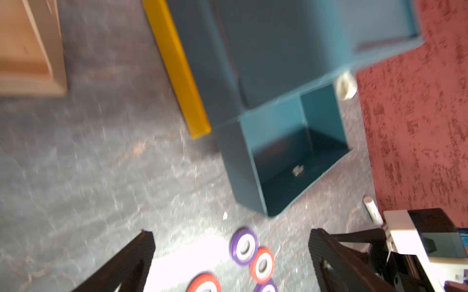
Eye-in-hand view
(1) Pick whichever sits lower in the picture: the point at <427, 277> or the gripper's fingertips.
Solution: The point at <427, 277>.
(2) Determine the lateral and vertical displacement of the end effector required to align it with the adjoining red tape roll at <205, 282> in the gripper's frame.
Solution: 4.0 centimeters to the left / 20.0 centimeters down.
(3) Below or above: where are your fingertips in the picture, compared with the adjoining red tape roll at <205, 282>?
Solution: Above.
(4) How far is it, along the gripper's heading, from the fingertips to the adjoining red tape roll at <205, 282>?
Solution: 7.2 centimeters.
